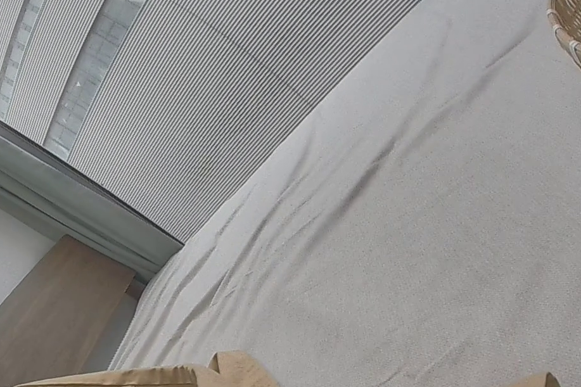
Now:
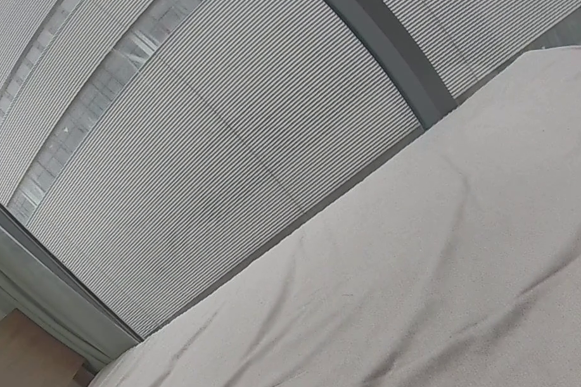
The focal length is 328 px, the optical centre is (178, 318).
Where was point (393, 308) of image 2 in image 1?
[392, 117]
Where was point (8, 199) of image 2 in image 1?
[42, 136]
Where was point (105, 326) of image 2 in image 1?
[150, 234]
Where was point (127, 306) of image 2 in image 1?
[168, 219]
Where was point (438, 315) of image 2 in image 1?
[426, 105]
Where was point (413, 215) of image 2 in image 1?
[407, 57]
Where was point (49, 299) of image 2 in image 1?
[95, 218]
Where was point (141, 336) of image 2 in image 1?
[184, 240]
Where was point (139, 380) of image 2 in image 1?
[188, 266]
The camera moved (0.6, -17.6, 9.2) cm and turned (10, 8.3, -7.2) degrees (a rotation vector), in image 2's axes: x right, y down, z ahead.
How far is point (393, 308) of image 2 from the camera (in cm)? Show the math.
Same point in image 1: (392, 117)
Lens distortion: too large to triangulate
Depth by eye ~ 39.0 cm
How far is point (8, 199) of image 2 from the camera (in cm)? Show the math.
Same point in image 1: (42, 136)
Lens distortion: too large to triangulate
Depth by eye ~ 130.0 cm
